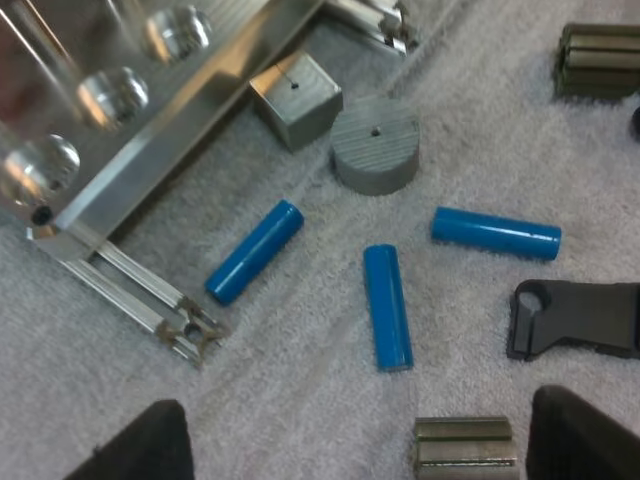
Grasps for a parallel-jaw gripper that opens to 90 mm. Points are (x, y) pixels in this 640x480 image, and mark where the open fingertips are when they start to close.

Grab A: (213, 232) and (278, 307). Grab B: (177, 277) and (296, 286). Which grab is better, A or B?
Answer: A

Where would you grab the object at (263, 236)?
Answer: [[231, 236], [283, 275]]

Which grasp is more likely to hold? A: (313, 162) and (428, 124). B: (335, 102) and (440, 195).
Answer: A

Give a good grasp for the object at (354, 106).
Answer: [[317, 157], [436, 149]]

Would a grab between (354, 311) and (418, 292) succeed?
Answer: Yes

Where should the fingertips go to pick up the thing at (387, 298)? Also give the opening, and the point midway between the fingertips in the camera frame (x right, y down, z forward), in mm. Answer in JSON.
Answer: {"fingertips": [[350, 314], [425, 305]], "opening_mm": 39, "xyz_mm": [29, 31, 319]}

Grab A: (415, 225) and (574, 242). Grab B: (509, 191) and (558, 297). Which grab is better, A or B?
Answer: A

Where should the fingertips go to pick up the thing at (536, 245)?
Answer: [[486, 270], [498, 206]]

